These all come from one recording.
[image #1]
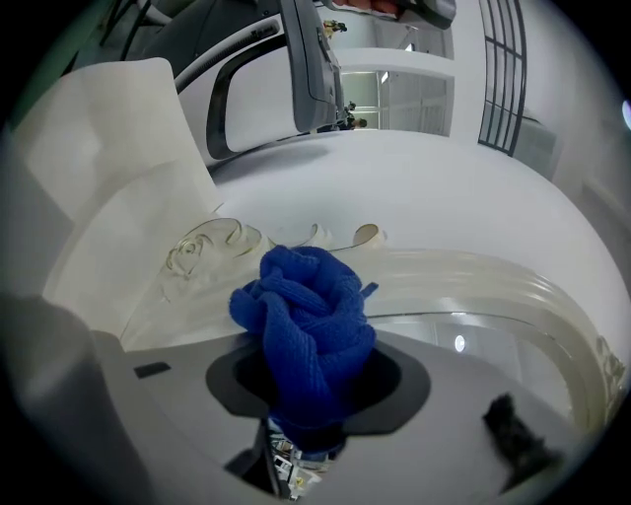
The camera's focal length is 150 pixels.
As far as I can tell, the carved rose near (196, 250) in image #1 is 153 mm from the camera.
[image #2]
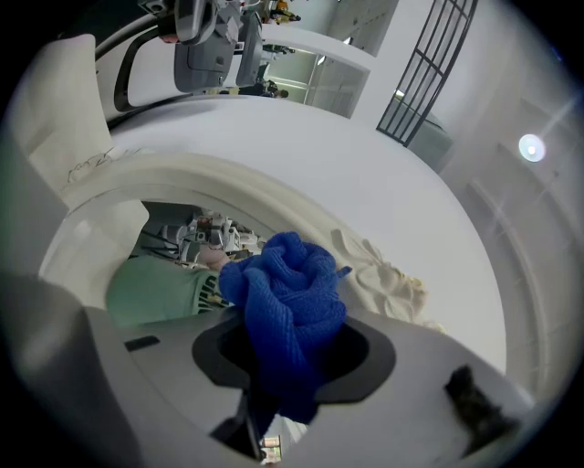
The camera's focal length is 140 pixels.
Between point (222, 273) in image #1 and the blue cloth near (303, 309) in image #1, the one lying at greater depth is point (222, 273) in image #1.
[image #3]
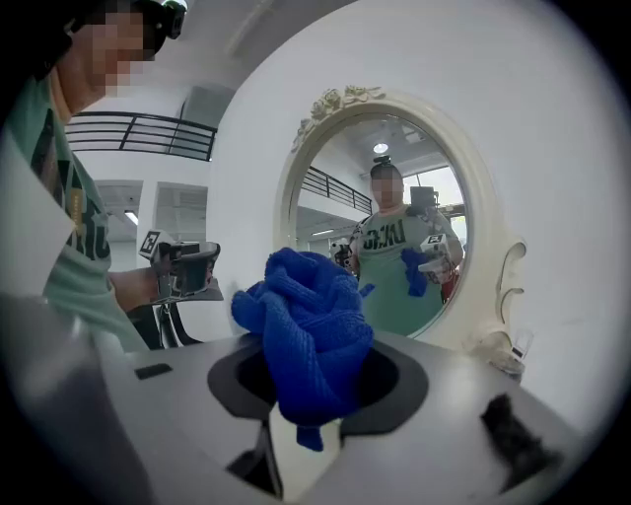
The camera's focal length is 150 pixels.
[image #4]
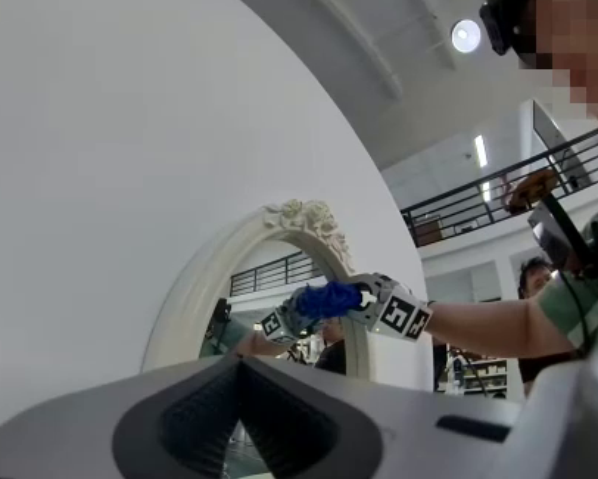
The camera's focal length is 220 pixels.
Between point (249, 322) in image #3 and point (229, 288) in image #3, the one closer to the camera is point (249, 322) in image #3.
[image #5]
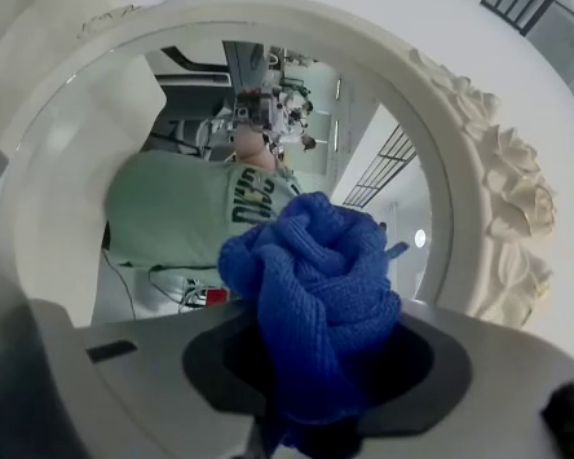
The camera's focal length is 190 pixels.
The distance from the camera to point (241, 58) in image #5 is 643 mm.
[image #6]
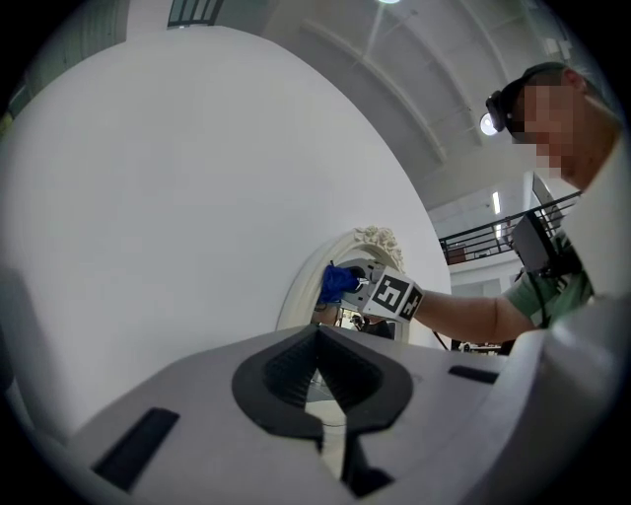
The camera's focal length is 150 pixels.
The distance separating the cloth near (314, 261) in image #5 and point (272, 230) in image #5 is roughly 28 mm.
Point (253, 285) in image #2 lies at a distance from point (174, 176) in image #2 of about 187 mm.
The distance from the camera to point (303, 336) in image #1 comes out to 65 mm.
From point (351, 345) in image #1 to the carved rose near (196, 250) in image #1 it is 192 mm.
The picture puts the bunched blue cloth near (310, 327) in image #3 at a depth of 75 mm.
